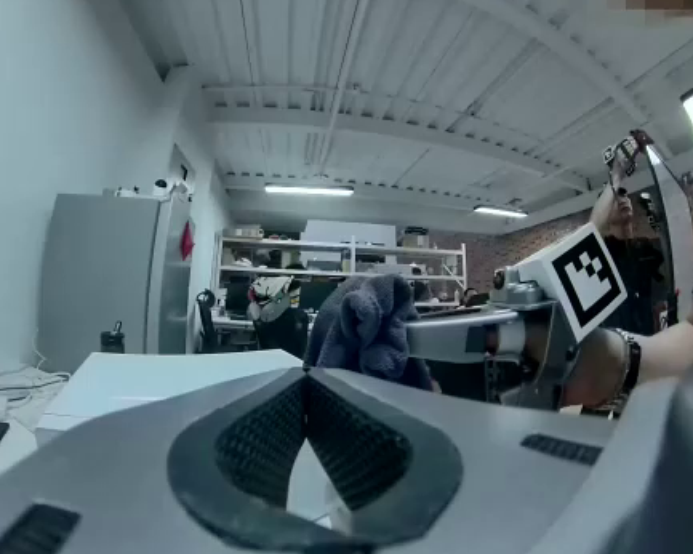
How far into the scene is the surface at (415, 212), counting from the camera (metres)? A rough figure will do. From where the picture was taken, the surface at (415, 212) is about 4.22 m away.
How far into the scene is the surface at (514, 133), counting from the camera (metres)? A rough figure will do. From where the picture was taken, the surface at (514, 133) is about 2.27 m away.
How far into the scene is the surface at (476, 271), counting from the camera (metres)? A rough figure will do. From where the picture was taken, the surface at (476, 271) is about 4.91 m away.
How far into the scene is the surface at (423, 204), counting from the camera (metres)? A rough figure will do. From where the picture was taken, the surface at (423, 204) is about 4.07 m away.
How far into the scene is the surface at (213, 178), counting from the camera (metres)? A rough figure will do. From where the picture was taken, the surface at (213, 178) is about 2.74 m away.
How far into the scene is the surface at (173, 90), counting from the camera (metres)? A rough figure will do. From where the picture was taken, the surface at (173, 90) is about 1.20 m away.
